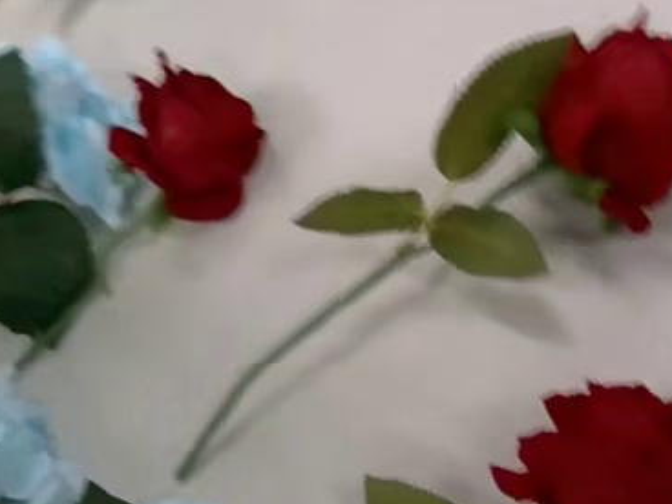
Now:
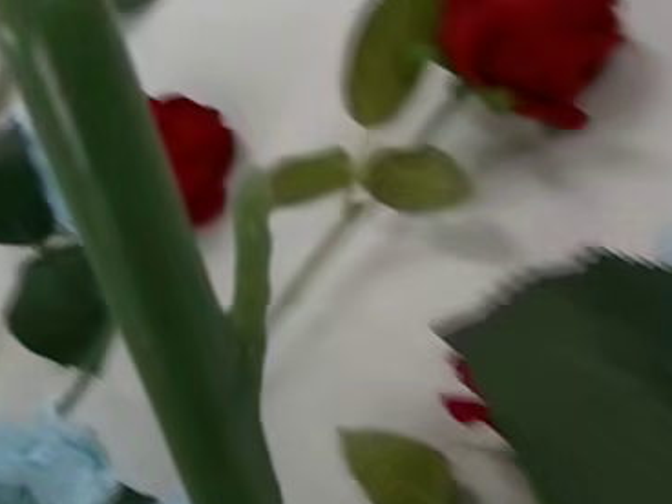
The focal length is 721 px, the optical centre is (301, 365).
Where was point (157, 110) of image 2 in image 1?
[194, 91]
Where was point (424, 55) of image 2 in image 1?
[516, 125]
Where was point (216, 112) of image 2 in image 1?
[248, 106]
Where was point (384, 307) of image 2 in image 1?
[411, 355]
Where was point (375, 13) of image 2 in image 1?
[492, 73]
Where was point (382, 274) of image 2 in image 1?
[413, 322]
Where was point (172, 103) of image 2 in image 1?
[210, 87]
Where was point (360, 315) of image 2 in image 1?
[383, 357]
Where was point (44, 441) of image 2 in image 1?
[0, 418]
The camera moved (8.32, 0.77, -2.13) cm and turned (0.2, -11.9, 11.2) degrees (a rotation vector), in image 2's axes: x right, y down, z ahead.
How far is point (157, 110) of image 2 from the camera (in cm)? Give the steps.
In image 1: (194, 91)
Lens distortion: small
With the camera's turn undone = (194, 91) rotated by (-0.2, 11.9, -11.2) degrees = (294, 109)
Parallax in x = 294 - 157 = 137 px
Pixels from centre = 294 - 301 = -7 px
Depth = (focal length * move right - pixels from centre * move ahead) / parallax = (721 * 8.32 - (-7) * (-2.13)) / 137 = (5998.72 - 14.91) / 137 = 5983.81 / 137 = 43.7 cm
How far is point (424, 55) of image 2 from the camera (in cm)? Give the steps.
In image 1: (516, 125)
Lens distortion: small
With the camera's turn undone = (516, 125) rotated by (-0.2, 11.9, -11.2) degrees = (634, 53)
Parallax in x = 634 - 424 = 210 px
Pixels from centre = 634 - 301 = 333 px
Depth = (focal length * move right - pixels from centre * move ahead) / parallax = (721 * 8.32 - 333 * (-2.13)) / 210 = (5998.72 - (-709.29)) / 210 = 6708.01 / 210 = 31.9 cm
